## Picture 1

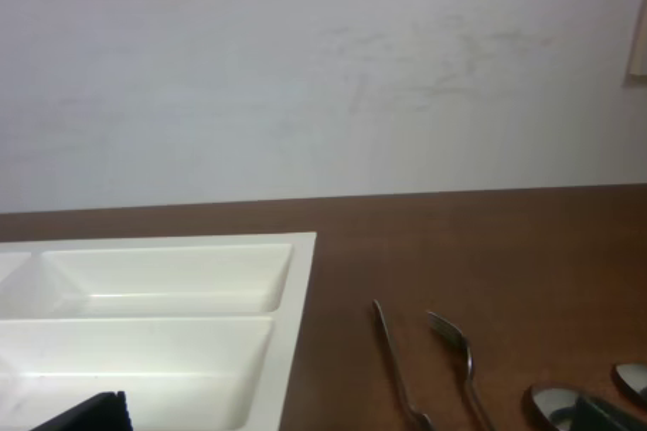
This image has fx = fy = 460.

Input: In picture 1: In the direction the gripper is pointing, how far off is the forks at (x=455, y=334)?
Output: Approximately 23.0 centimeters.
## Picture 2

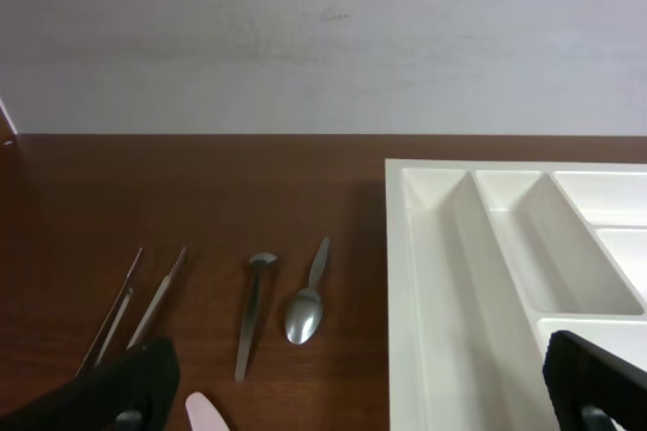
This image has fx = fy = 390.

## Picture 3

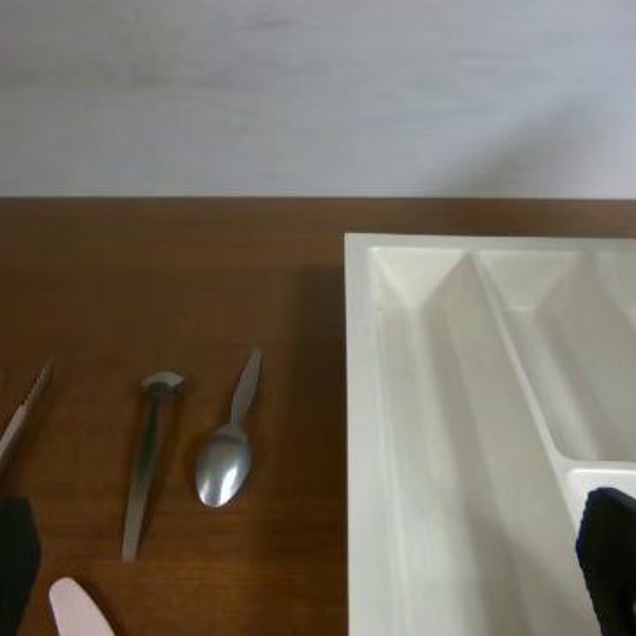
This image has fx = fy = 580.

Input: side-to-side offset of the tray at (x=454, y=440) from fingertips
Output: Right: 8.3 centimeters.
